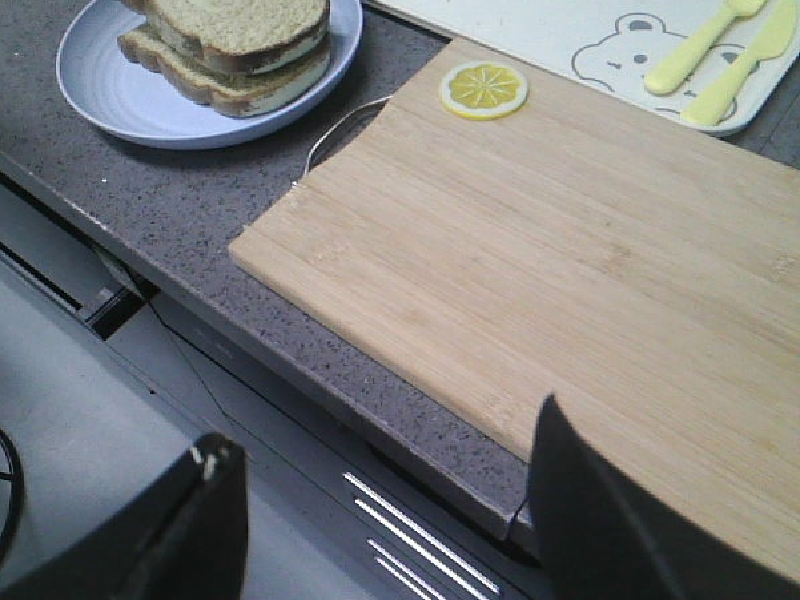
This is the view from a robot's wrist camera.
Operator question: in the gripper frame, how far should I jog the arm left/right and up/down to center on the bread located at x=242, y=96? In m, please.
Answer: Go 0.093 metres left and 0.042 metres up.
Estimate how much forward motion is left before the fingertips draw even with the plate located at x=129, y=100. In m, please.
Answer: 0.407 metres in the pointing direction.
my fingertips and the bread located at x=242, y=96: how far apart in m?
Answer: I'd put it at 0.384 metres.
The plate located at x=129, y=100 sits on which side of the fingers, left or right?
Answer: Should be left.
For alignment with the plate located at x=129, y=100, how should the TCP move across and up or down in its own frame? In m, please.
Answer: Go 0.183 metres left and 0.036 metres up.
